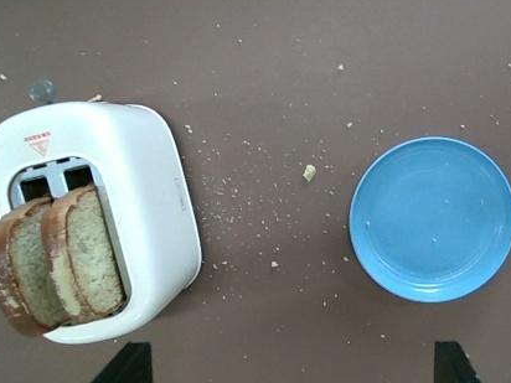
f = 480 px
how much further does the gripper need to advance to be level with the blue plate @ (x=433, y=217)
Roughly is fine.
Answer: approx. 419 mm
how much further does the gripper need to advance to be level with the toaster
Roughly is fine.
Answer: approx. 266 mm
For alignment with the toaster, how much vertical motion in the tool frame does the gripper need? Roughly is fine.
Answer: up: 58 mm
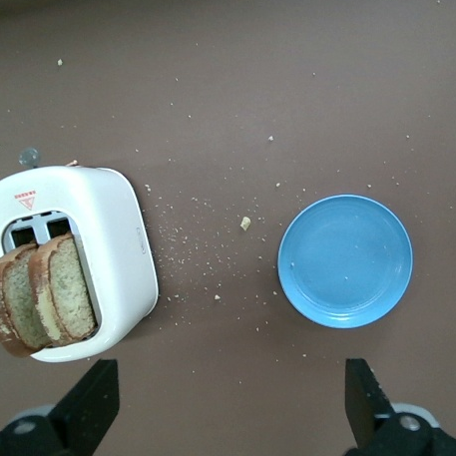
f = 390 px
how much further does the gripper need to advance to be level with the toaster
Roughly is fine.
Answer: approx. 262 mm
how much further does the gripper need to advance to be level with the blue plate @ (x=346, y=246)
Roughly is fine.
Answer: approx. 415 mm
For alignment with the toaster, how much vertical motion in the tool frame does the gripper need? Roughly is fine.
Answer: up: 58 mm
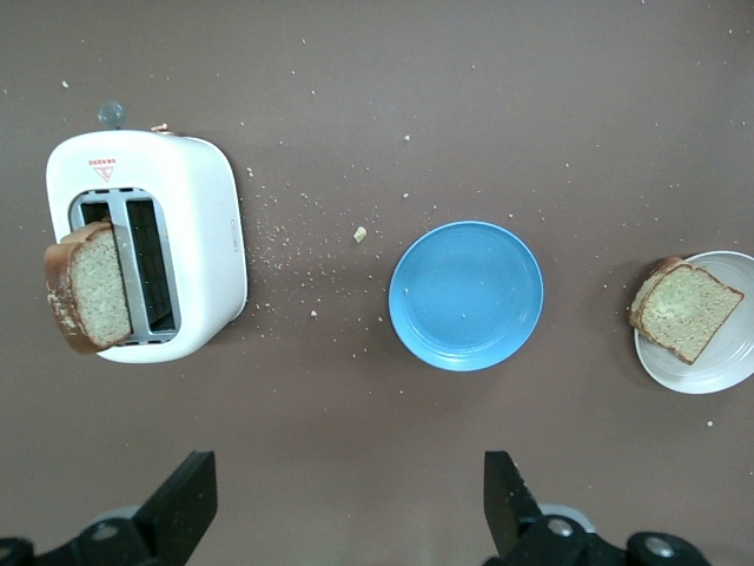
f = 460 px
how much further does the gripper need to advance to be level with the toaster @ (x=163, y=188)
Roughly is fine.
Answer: approx. 259 mm
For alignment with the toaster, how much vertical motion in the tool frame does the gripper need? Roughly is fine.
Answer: up: 131 mm
